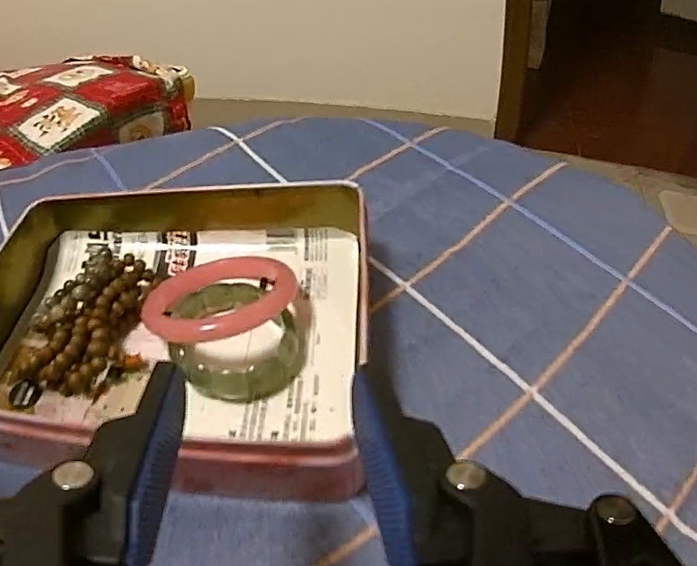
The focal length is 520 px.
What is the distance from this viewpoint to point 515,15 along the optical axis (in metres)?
1.17

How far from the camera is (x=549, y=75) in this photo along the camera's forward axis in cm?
192.8

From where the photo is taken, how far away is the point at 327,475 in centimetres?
17.7

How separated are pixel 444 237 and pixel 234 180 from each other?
0.15 m

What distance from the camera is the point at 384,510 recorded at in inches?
3.46

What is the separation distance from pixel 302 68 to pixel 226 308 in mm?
1307

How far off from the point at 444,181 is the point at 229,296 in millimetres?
161

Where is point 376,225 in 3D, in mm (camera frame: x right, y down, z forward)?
(17, -34, 311)

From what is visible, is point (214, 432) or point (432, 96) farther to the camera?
point (432, 96)

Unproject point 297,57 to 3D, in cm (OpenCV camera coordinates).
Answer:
(-13.1, -63.5, 136.8)

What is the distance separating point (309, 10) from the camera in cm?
125.9

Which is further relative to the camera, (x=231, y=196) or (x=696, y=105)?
(x=696, y=105)

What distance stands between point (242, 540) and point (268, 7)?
1.39 metres

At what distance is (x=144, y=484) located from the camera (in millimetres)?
75

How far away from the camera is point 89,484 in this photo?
0.229ft

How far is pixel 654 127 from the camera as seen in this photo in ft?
5.40

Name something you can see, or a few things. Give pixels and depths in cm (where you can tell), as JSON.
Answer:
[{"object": "pink bangle", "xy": [223, 304]}, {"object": "round table", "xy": [571, 313], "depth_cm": 25.3}, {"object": "green jade bangle", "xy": [248, 359]}]

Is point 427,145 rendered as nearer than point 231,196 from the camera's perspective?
No
